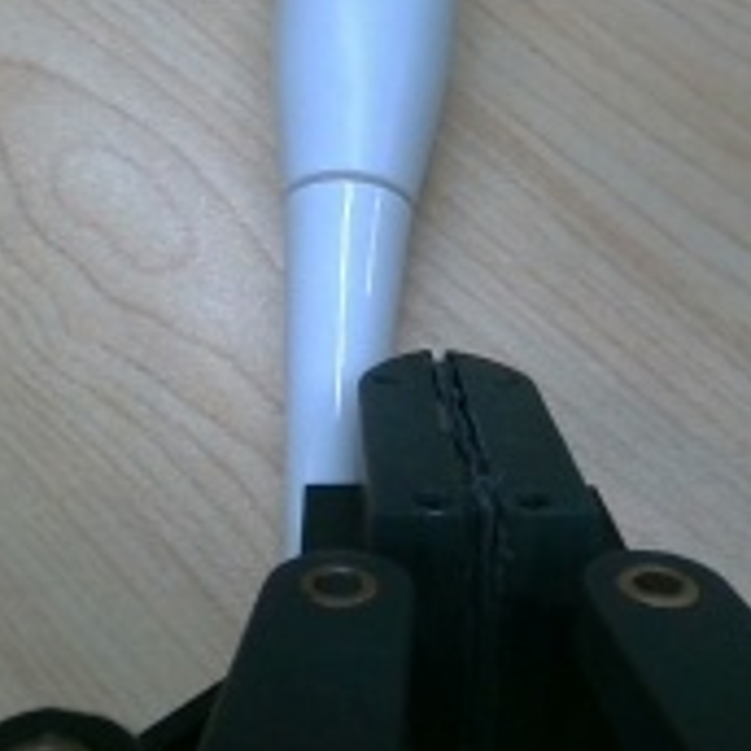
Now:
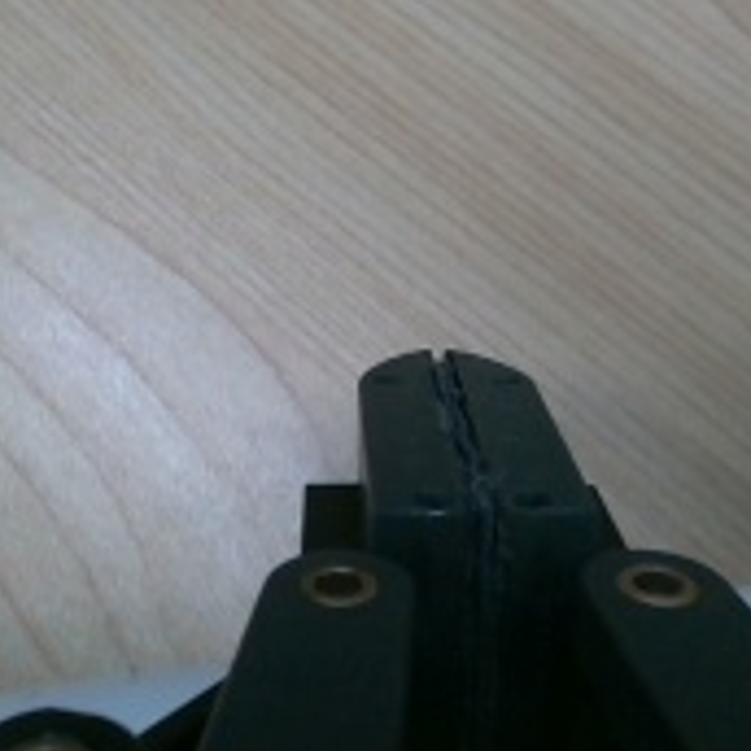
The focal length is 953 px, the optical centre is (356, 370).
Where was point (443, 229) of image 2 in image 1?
out of view
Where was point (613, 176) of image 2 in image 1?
out of view
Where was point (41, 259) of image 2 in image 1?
out of view
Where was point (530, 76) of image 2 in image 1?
out of view
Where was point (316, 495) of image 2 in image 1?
on the gripper
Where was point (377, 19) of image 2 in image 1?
out of view
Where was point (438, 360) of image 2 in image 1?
on the gripper
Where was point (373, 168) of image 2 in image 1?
out of view
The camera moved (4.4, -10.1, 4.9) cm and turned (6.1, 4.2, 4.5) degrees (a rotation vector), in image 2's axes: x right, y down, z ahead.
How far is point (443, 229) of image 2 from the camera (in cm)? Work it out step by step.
In image 1: out of view, so can't triangulate
Depth by eye ≈ 13.5 cm
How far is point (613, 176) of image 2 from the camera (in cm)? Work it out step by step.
In image 1: out of view, so can't triangulate
Depth by eye ≈ 13.9 cm
